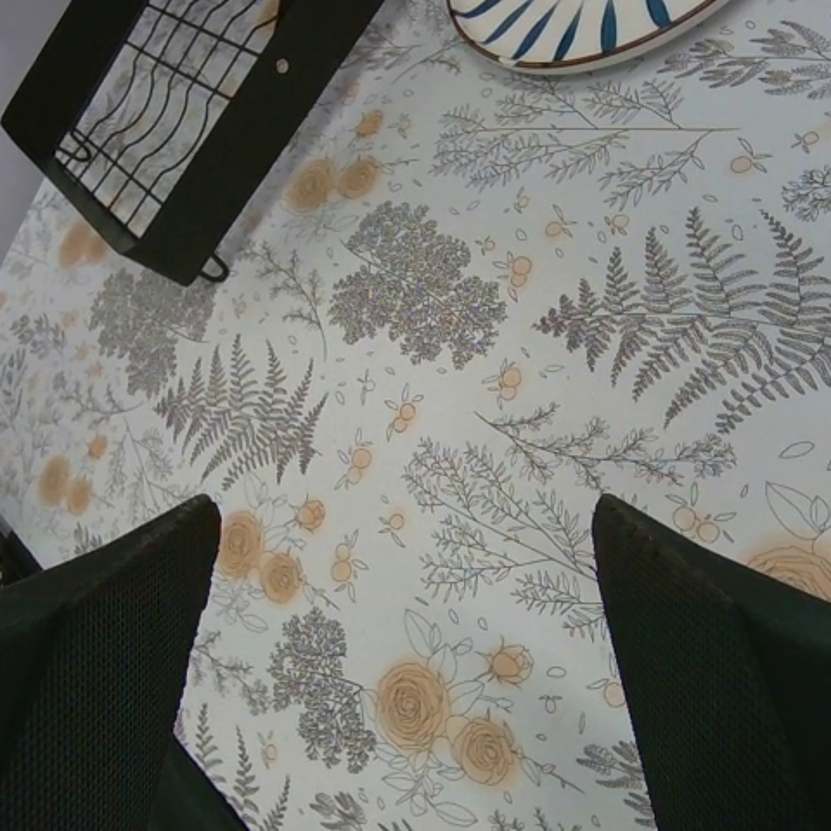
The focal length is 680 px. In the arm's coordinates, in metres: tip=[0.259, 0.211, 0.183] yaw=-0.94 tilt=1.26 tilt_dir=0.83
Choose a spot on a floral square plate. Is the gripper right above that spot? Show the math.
Floral square plate: pixel (530, 35)
Spot straight below the gripper: (620, 581)
Error right in the picture: about -0.015 m
Error up in the picture: about 0.292 m
Picture right, in the arm's axes = (cos(yaw), sin(yaw)) = (cos(-0.94), sin(-0.94)) = (0.590, -0.808)
Picture up, in the arm's axes = (-sin(yaw), cos(yaw)) = (0.808, 0.590)
Move = error right * picture right + error up * picture up = -0.015 * (0.590, -0.808) + 0.292 * (0.808, 0.590) = (0.227, 0.184) m
Target = tip + move = (0.259, 0.211) + (0.227, 0.184) = (0.486, 0.395) m
Distance to move = sqrt(0.227^2 + 0.184^2) = 0.292 m
Lined up (within 0.02 m)? 0.292 >= 0.02, so no
